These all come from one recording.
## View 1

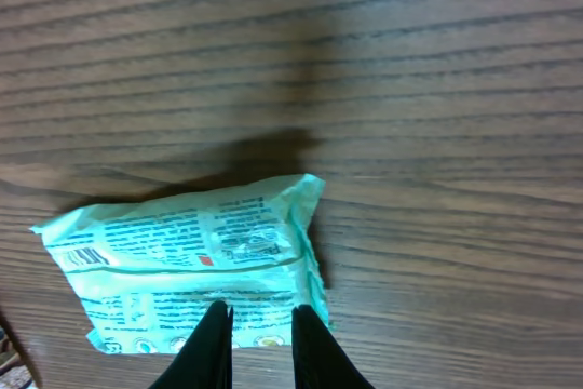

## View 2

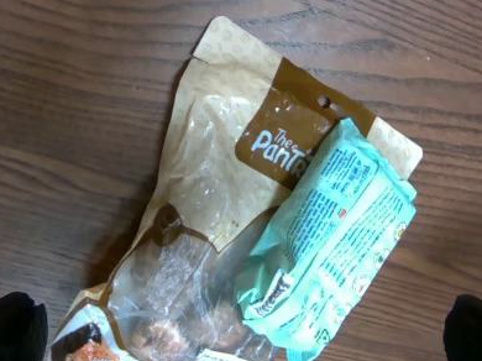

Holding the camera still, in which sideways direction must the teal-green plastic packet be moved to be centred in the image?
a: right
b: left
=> b
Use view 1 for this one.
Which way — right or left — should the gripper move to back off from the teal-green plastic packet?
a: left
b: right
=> b
